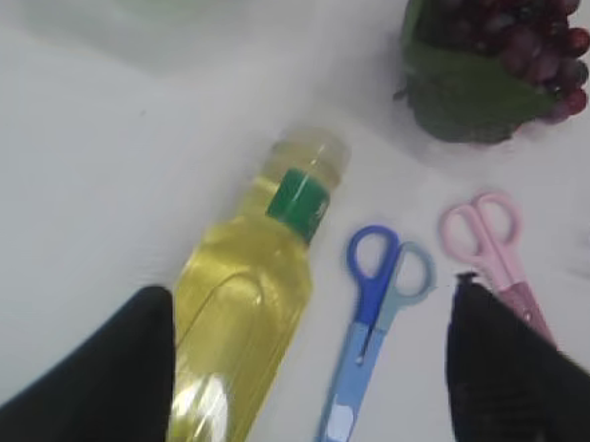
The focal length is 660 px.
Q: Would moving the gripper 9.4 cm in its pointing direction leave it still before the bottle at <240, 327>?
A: Yes.
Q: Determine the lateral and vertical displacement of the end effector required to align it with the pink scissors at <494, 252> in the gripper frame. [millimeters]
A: It's 108 mm to the right and 114 mm down.
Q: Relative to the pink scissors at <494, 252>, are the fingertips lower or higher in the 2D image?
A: In the 2D image, the fingertips appear lower than the pink scissors at <494, 252>.
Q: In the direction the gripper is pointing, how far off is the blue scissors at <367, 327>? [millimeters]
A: 192 mm in the pointing direction.
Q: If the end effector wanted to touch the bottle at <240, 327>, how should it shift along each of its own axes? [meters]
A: In the end effector's own frame, reaching the bottle at <240, 327> takes a move of 0.029 m to the left, 0.097 m down and 0.136 m forward.
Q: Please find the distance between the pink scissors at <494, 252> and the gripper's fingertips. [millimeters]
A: Estimated at 282 mm.
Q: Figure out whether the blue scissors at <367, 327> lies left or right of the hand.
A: The blue scissors at <367, 327>? right.
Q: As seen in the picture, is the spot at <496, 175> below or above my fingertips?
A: The spot at <496, 175> appears above the fingertips in the picture.
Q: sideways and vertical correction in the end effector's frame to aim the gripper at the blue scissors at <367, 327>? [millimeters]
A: Aligning the claw with the blue scissors at <367, 327> in the gripper frame takes 32 mm to the right and 136 mm down.
